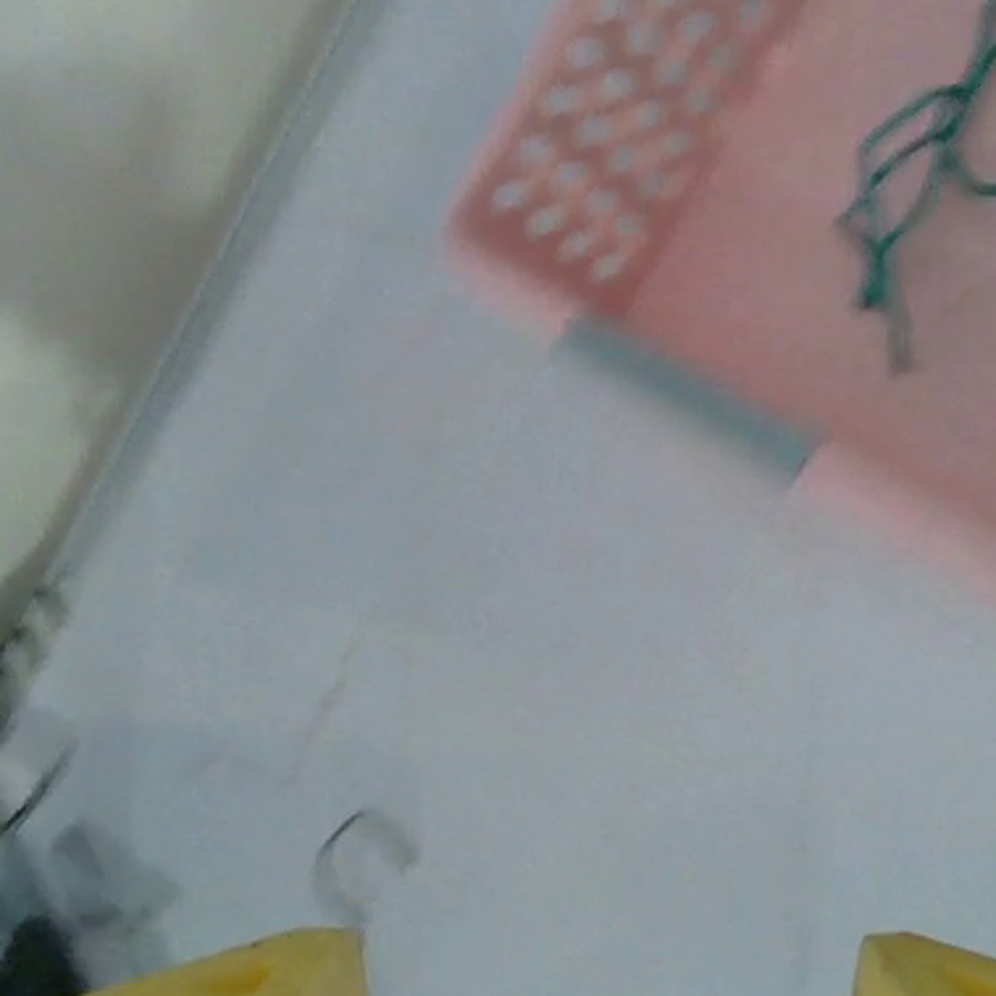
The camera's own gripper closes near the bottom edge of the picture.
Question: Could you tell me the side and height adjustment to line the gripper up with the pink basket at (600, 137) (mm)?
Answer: Left: 2 mm, up: 60 mm

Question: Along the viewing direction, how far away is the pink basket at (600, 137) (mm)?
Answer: 309 mm

